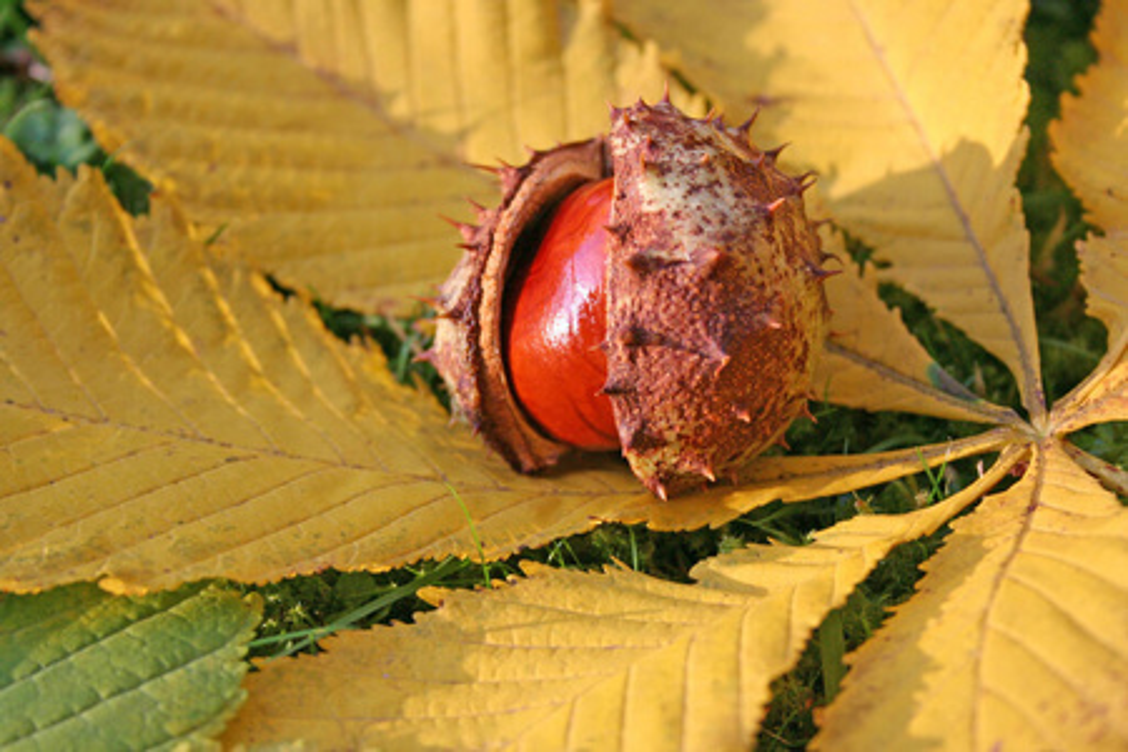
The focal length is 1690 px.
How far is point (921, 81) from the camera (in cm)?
26.2
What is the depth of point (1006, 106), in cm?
25.0
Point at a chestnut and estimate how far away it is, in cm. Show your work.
Location: (635, 304)
Opposite edges: (454, 394), (805, 219)
Apparent span = sqrt((805 - 454)^2 + (394 - 219)^2) = 392 px
Real span ≈ 5.0 cm
Depth = focal length * real span / apparent span = 1690 * 5.0 / 392 = 21.6 cm
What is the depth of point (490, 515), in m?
0.23
